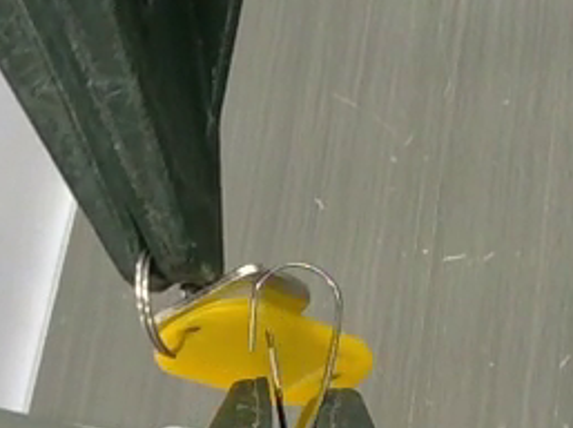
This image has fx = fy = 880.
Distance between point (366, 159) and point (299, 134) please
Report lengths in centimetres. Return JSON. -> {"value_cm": 7.8}
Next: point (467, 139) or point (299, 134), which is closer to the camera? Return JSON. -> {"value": "point (467, 139)"}
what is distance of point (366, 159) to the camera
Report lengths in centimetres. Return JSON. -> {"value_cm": 70.7}
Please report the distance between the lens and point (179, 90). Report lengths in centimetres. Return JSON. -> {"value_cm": 13.2}
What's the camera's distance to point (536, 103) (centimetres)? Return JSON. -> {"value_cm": 63.4}
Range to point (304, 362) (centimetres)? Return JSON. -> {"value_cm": 14.4}
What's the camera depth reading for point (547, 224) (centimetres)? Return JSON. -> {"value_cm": 59.5}
